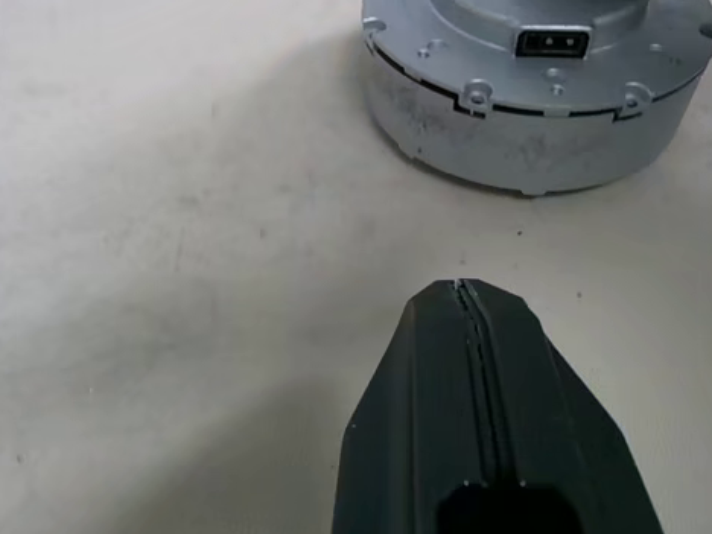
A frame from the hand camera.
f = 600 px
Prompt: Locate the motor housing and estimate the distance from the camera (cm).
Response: (528, 149), 13 cm

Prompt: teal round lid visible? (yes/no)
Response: no

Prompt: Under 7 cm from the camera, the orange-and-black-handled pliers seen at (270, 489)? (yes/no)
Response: no orange-and-black-handled pliers visible

